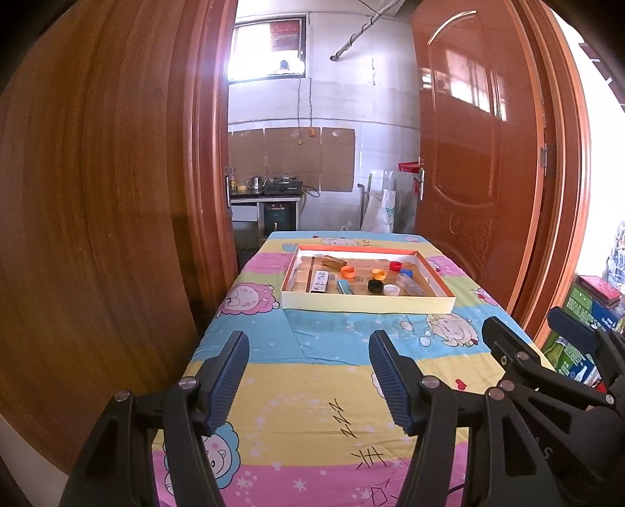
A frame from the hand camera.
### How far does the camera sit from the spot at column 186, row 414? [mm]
approx. 57 millimetres

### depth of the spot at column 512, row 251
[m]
approx. 0.559 metres

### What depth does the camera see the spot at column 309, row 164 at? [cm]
approx. 218.8 centimetres

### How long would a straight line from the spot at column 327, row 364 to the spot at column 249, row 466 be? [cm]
approx. 15.6 centimetres

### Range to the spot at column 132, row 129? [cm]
approx. 15.7 centimetres

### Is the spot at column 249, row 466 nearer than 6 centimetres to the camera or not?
no

